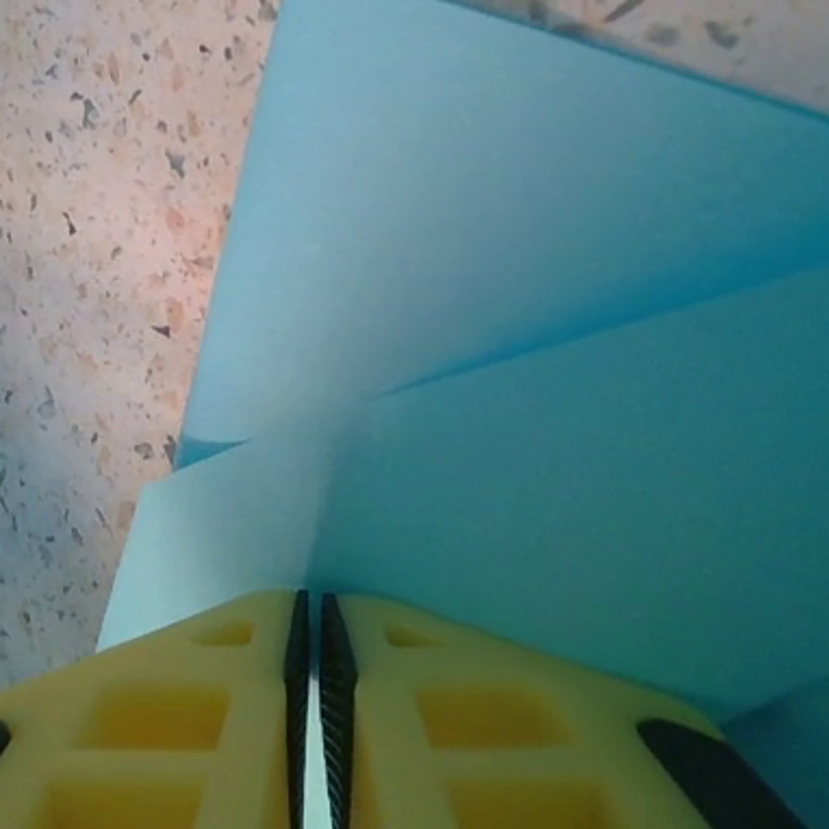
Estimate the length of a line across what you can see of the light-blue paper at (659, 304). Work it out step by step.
Real size ~ 4.9 cm
Edges: (568, 654), (716, 85)
Apparent size = sqrt((716 - 568)**2 + (654 - 85)**2) = 588 px
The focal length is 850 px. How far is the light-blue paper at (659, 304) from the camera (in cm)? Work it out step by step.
Distance = focal length * real size / apparent size = 850 * 4.9 / 588 = 7.1 cm
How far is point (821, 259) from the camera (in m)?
0.060
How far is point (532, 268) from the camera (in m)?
0.074
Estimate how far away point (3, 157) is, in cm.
12.1
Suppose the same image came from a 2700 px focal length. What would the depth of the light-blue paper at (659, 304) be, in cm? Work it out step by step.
Distance = focal length * real size / apparent size = 2700 * 4.9 / 588 = 22.5 cm
